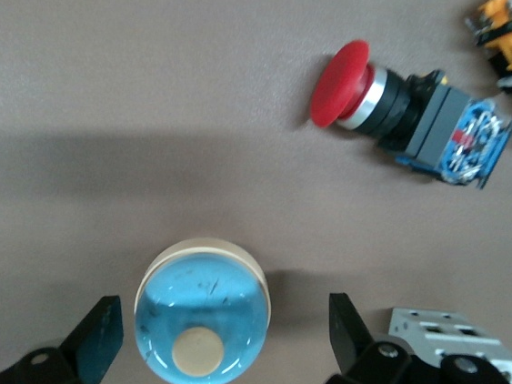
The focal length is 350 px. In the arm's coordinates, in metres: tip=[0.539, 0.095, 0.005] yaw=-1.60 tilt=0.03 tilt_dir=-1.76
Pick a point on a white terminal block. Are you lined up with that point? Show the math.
White terminal block: at (437, 334)
Spot straight below the gripper: (225, 300)
Error right in the image ≈ 0.095 m
Error up in the image ≈ -0.013 m
Image right, in the arm's axes = (cos(yaw), sin(yaw)) = (cos(-1.60), sin(-1.60)) = (-0.029, -1.000)
Image up, in the arm's axes = (-sin(yaw), cos(yaw)) = (1.000, -0.029)
Move = error right × image right + error up × image up = 0.095 × (-0.029, -1.000) + (-0.013) × (1.000, -0.029) = (-0.016, -0.095) m
Goal = tip + move = (0.539, 0.095) + (-0.016, -0.095) = (0.523, 0.000) m
Length of the move = √((-0.016)² + (-0.095)²) = 0.096 m
Lined up (within 0.02 m)? 0.096 ≥ 0.02, so no
